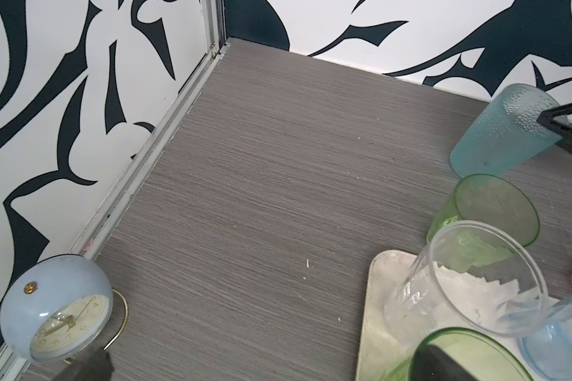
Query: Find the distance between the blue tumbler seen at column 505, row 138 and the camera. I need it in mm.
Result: Roughly 380mm
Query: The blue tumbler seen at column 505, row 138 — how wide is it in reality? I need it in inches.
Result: Roughly 3.0in
